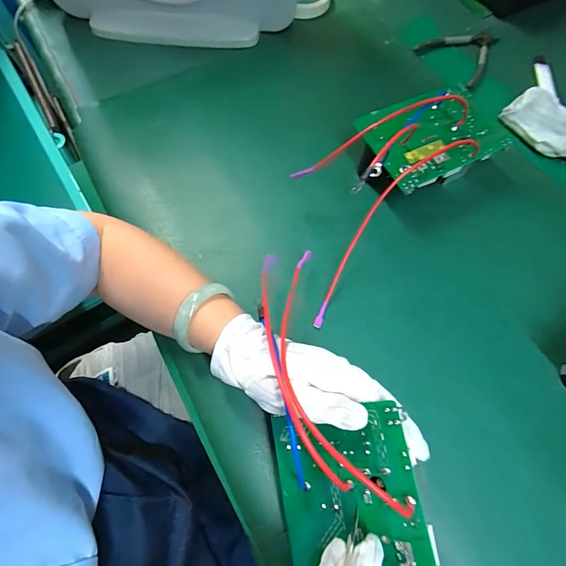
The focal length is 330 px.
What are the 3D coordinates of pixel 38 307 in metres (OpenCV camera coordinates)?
(-0.191, 0.019, 0.261)

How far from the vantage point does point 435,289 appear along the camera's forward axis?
0.388 m

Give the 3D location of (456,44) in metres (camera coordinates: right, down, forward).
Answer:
(0.277, -0.381, 0.535)

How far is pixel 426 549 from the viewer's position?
0.210m

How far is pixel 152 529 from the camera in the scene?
35.0cm

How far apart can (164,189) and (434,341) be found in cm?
39.3

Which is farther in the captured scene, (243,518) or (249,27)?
(249,27)

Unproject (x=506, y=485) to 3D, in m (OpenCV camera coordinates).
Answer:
(0.209, 0.189, 0.313)

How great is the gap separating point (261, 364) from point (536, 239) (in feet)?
1.193

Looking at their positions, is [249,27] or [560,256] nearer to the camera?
[560,256]

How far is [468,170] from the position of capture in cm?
43.2

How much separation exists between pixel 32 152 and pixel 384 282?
0.800m

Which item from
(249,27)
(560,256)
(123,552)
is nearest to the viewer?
(123,552)

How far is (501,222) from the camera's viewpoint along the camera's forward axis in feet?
1.350

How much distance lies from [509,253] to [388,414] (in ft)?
0.940

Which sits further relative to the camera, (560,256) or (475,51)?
(475,51)

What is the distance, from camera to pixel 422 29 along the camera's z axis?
54.0cm

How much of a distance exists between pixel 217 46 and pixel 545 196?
0.509 m

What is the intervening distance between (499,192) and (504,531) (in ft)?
1.212

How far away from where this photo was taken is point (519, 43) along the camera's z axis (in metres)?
0.542

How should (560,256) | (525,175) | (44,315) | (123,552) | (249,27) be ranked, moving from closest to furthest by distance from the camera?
(44,315), (123,552), (560,256), (525,175), (249,27)

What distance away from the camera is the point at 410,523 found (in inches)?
8.48

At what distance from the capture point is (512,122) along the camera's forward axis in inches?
18.19
